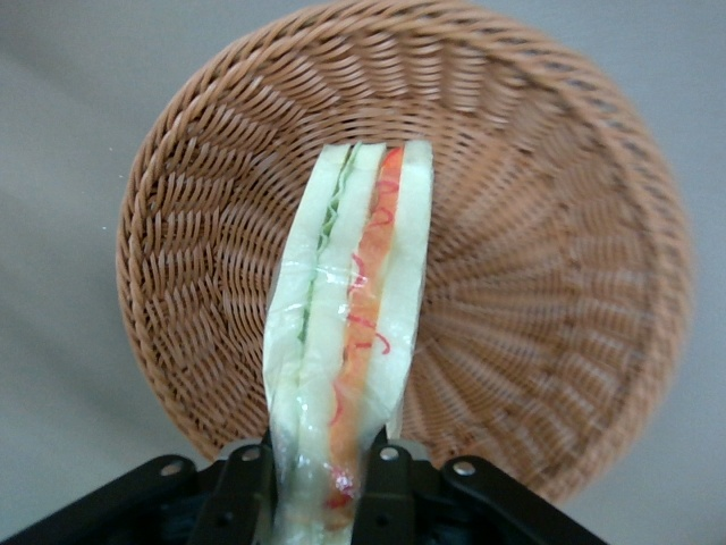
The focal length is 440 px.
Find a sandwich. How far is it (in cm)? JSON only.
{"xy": [345, 328], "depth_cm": 14.7}
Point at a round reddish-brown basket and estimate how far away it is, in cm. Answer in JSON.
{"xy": [543, 274], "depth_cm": 24.8}
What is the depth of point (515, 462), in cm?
25.8
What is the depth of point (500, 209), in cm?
24.2
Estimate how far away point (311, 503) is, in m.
0.127
